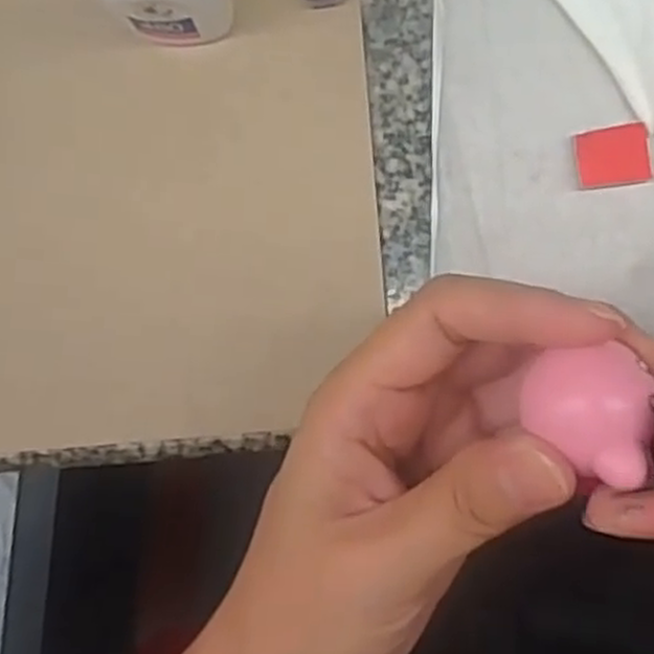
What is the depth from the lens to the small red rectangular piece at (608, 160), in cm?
25.9
